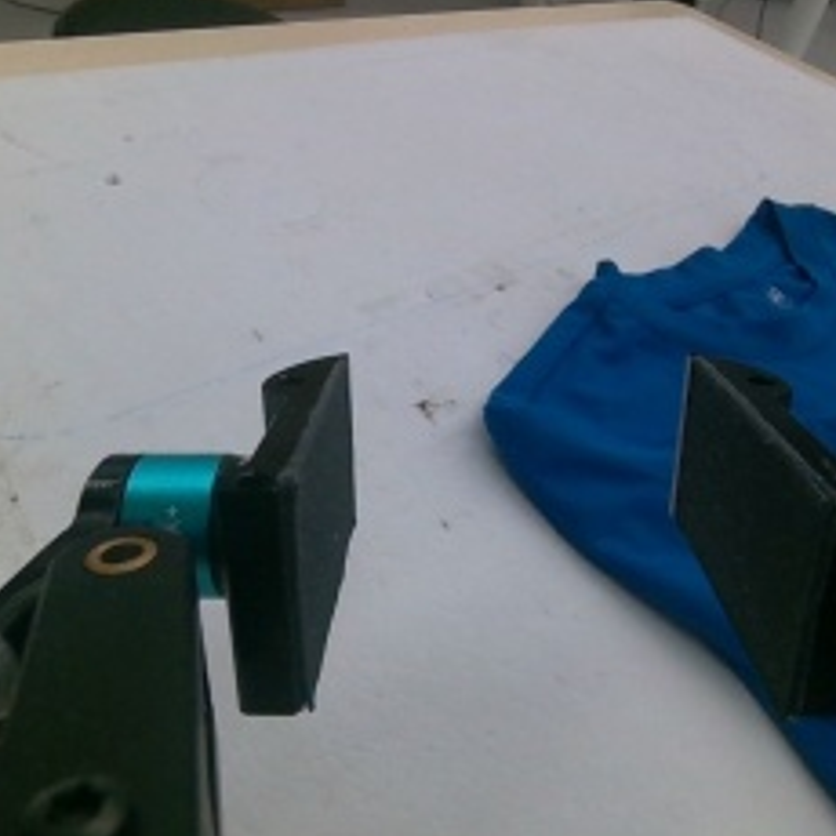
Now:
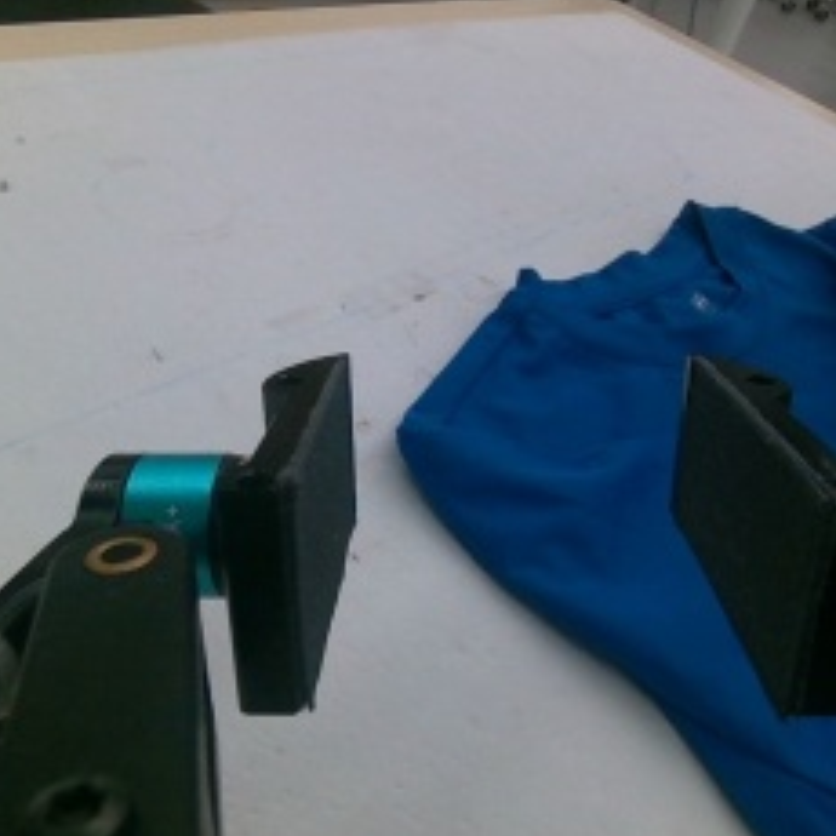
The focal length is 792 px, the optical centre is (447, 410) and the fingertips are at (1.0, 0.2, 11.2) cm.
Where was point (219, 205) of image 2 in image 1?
[310, 199]
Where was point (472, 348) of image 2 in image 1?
[553, 335]
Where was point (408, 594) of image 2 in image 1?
[495, 561]
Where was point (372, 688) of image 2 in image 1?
[463, 645]
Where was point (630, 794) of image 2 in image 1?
[709, 752]
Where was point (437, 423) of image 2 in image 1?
[522, 403]
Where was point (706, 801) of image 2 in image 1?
[783, 762]
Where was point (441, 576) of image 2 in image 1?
[526, 545]
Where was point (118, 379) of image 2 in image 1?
[222, 356]
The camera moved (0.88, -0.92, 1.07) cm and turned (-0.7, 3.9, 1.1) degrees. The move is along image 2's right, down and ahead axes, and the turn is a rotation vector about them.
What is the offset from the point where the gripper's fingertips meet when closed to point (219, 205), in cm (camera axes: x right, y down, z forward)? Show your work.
Same point in image 1: (310, 199)
Lens distortion: small
With the camera's turn undone = (310, 199) rotated by (0.7, -3.9, -1.1) degrees = (249, 189)
Parallax in x = 249 - 219 = 30 px
Pixels from centre = 249 - 447 = -198 px
Depth = (focal length × move right - pixels from centre × move ahead) / parallax = (792 × 0.88 - (-198) × 1.07) / 30 = (696.96 - (-211.86)) / 30 = 908.82 / 30 = 30.3 cm
Right of the camera = (x - centre x) × depth / focal length = (219 - 447) × 30.3 / 792 = -8.7 cm
Down from the camera = (y - centre y) × depth / focal length = (205 - 410) × 30.3 / 792 = -7.8 cm
From the fingertips = (right, down, depth) - fingertips = (-8.7, -7.8, 30.3) - (1.0, 0.2, 11.2) = (-9.7, -8.0, 19.1) cm
Between the fingers? no
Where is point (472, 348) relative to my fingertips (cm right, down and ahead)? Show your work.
Same point in image 1: (553, 335)
Lens distortion: small
With the camera's turn undone = (553, 335) rotated by (0.7, -3.9, -1.1) degrees = (497, 324)
Parallax in x = 497 - 472 = 25 px
Pixels from centre = 497 - 447 = 50 px
Depth = (focal length × move right - pixels from centre × move ahead) / parallax = (792 × 0.88 - 50 × 1.07) / 25 = (696.96 - 53.5) / 25 = 643.46 / 25 = 25.7 cm
Right of the camera = (x - centre x) × depth / focal length = (472 - 447) × 25.7 / 792 = 0.8 cm
Down from the camera = (y - centre y) × depth / focal length = (348 - 410) × 25.7 / 792 = -2.0 cm
From the fingertips = (right, down, depth) - fingertips = (0.8, -2.0, 25.7) - (1.0, 0.2, 11.2) = (-0.2, -2.2, 14.5) cm
Between the fingers? no
